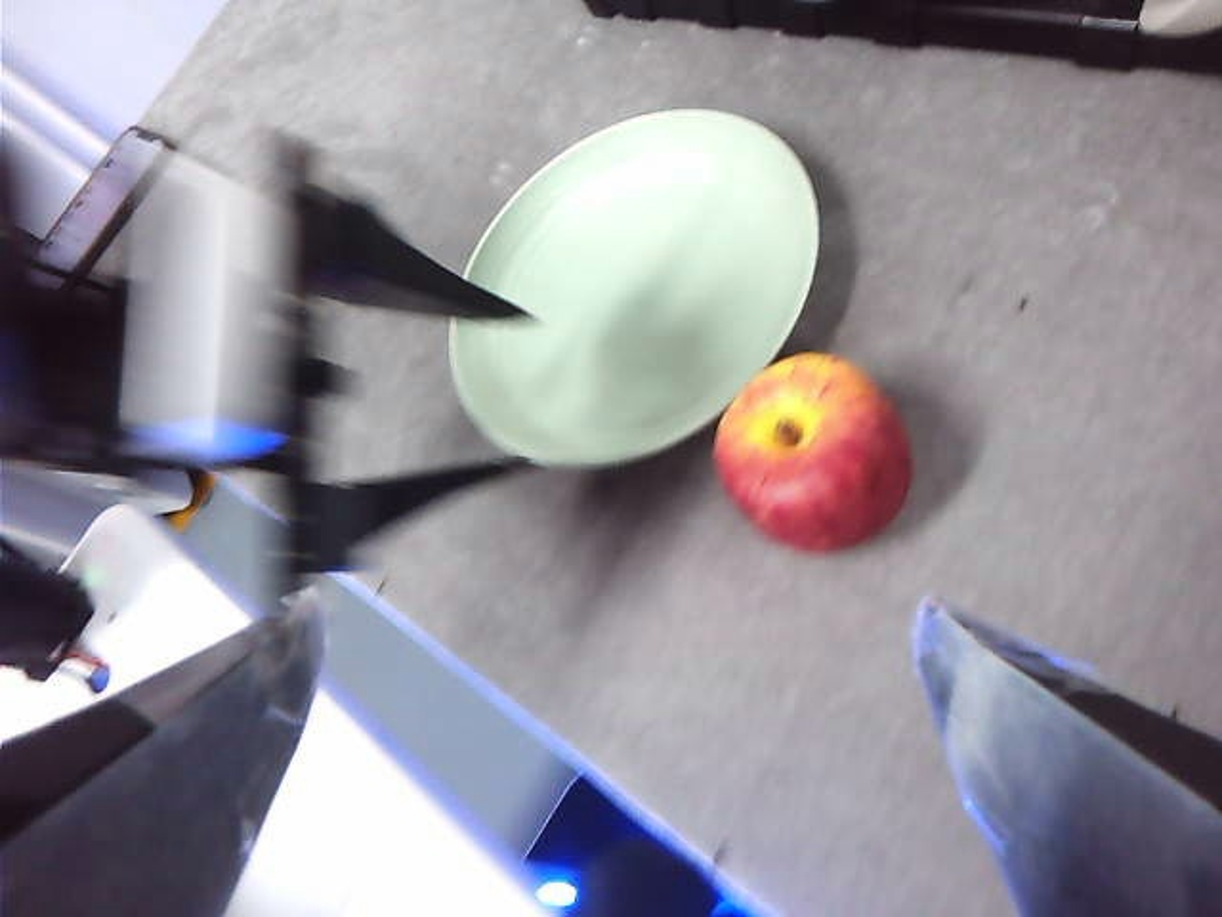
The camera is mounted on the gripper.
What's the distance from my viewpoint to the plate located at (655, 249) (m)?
Close to 0.460 metres.
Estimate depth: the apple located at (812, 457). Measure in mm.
Depth: 305 millimetres.
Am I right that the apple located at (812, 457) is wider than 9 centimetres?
No
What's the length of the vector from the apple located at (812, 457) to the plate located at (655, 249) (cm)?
Around 19.7 centimetres, point to point.
